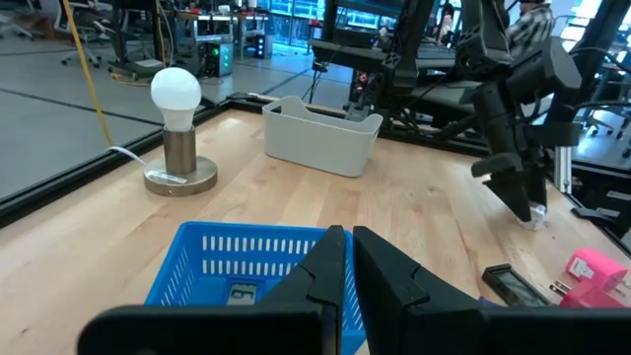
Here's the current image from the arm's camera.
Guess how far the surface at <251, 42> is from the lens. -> 504 cm.
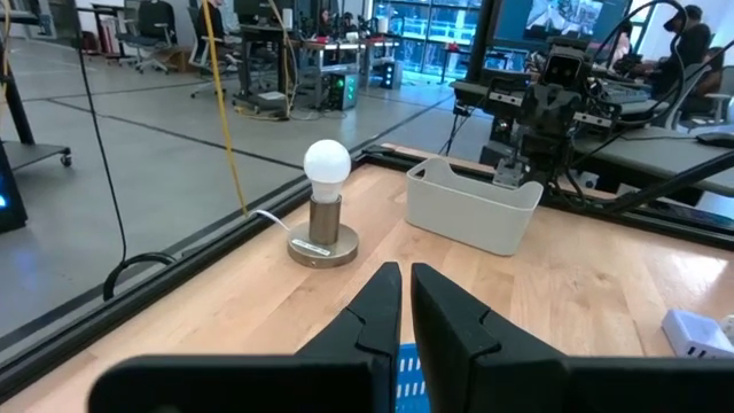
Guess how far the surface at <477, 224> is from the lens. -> 54 cm.
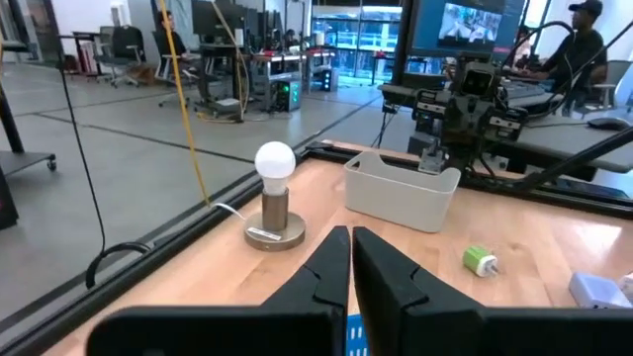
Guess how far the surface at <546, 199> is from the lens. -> 69 cm.
